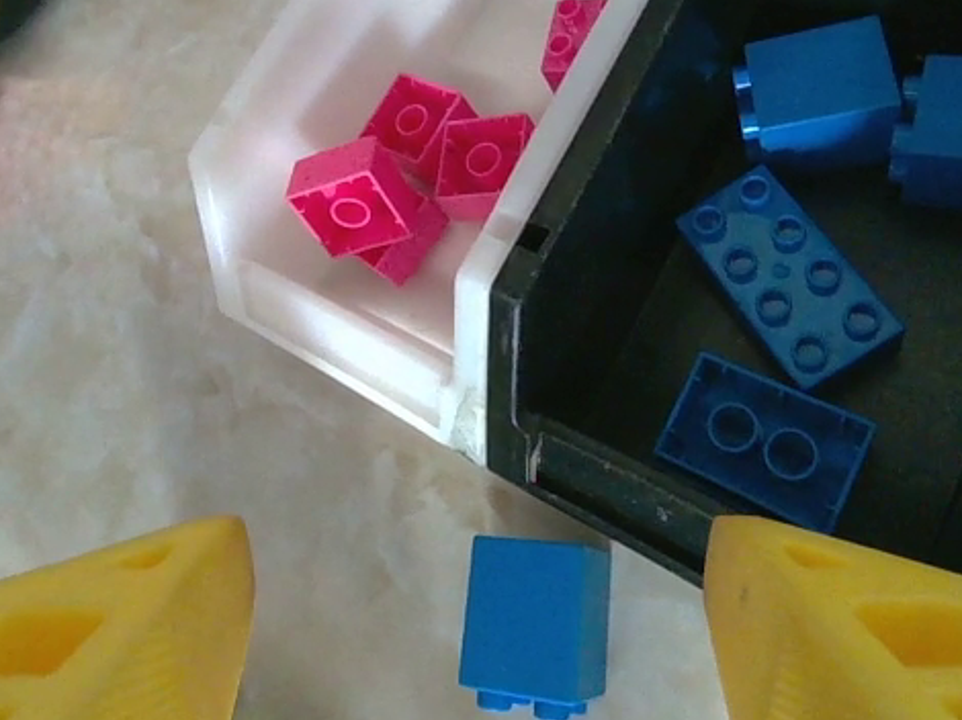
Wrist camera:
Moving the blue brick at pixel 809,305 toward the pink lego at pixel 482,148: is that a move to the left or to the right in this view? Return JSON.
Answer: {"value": "left"}
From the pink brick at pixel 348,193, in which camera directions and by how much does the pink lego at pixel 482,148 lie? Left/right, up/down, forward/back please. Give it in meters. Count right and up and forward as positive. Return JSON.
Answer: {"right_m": 0.044, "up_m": 0.017, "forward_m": 0.019}
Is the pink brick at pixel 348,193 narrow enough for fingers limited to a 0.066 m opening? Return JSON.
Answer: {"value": true}
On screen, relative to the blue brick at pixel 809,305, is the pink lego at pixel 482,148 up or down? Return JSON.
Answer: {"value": "up"}
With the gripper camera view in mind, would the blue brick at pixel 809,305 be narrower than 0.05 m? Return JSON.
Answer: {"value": true}
